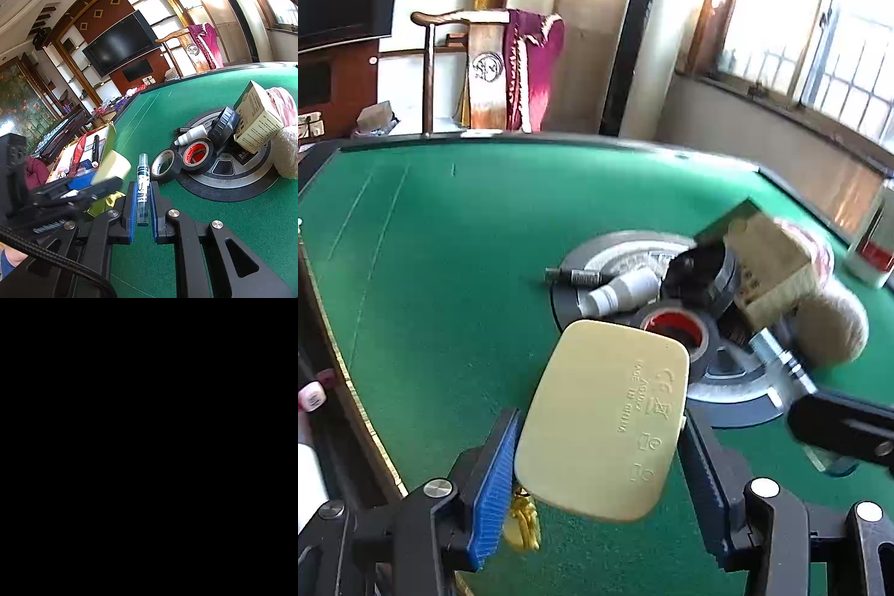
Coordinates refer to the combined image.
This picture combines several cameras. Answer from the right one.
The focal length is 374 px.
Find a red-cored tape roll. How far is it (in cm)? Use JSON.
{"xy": [676, 328], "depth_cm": 25.5}
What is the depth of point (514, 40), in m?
0.823
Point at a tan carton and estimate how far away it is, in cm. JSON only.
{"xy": [770, 271], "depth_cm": 26.2}
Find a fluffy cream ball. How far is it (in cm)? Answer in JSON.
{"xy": [834, 324], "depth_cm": 25.0}
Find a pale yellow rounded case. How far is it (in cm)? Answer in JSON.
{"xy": [603, 419], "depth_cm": 10.6}
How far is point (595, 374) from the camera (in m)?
0.114
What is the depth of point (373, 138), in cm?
46.6
